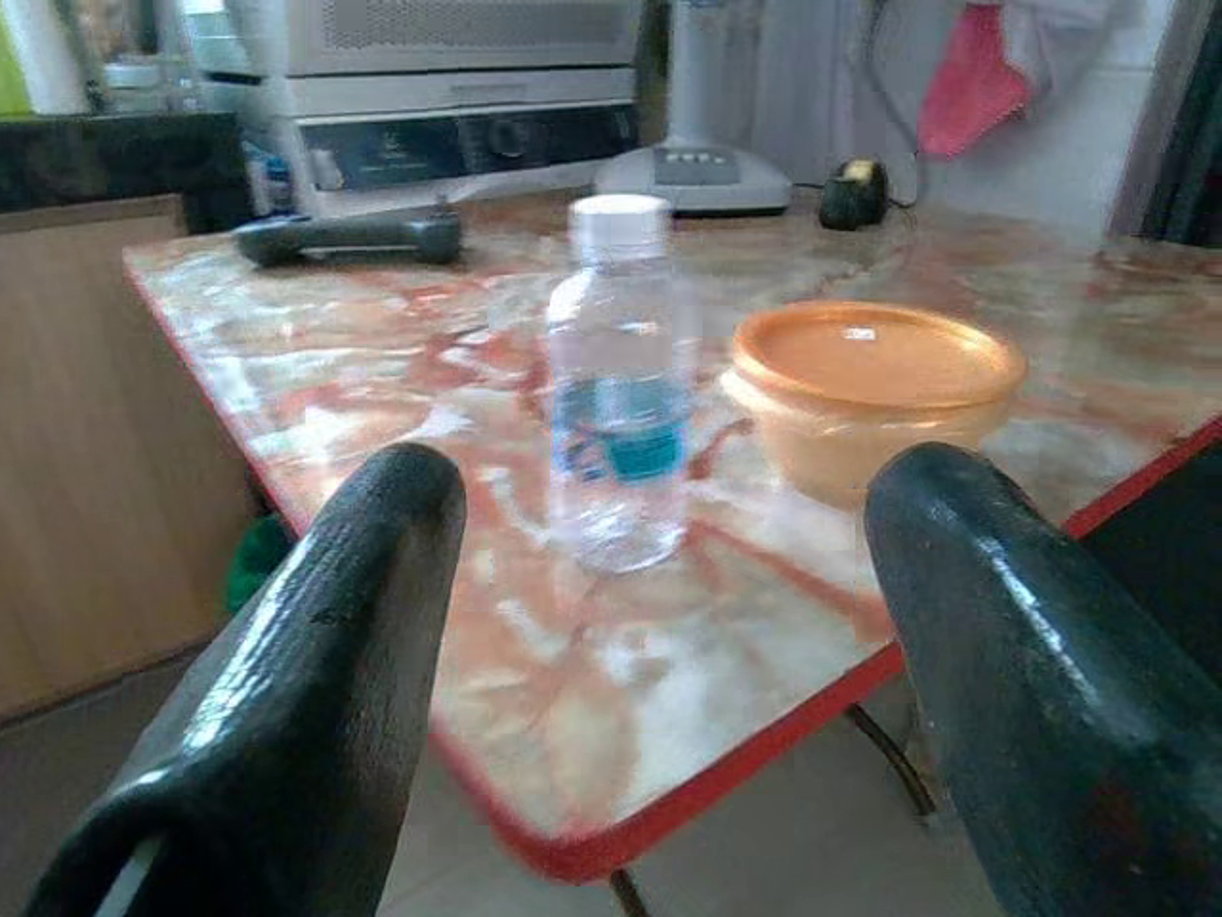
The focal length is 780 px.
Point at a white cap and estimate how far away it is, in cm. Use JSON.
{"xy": [613, 228], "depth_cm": 25.6}
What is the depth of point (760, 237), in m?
0.824
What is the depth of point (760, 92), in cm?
115.2
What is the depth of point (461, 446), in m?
0.398
